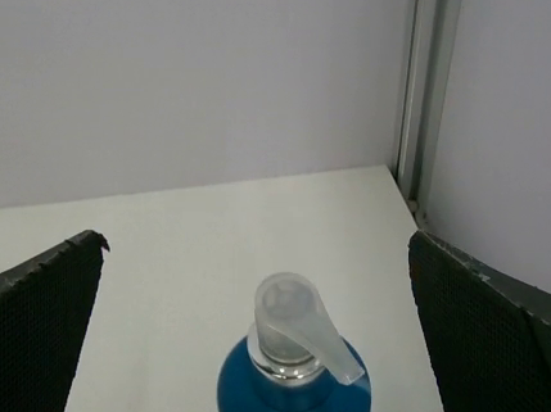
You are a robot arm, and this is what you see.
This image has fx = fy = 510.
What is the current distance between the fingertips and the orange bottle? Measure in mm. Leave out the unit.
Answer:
48
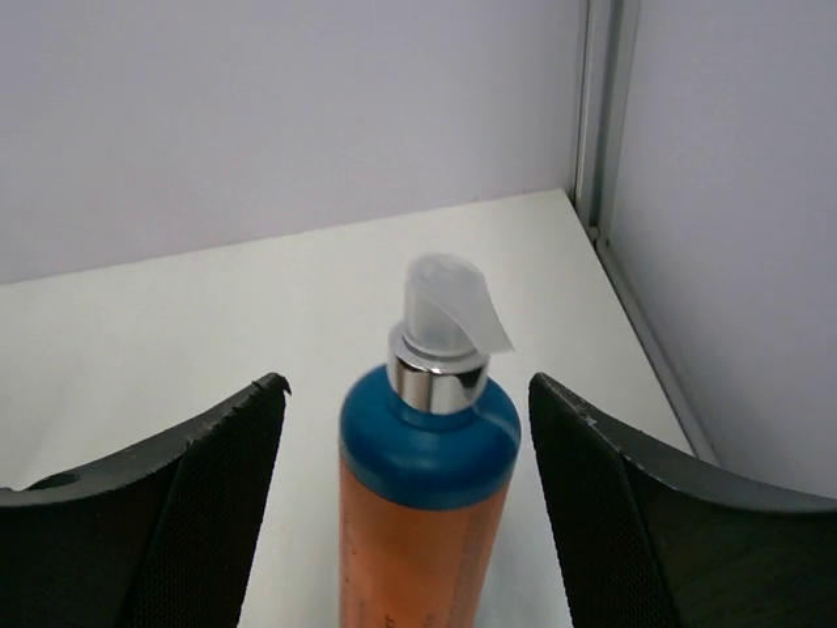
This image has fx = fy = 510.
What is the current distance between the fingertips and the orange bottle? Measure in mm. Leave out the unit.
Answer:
13
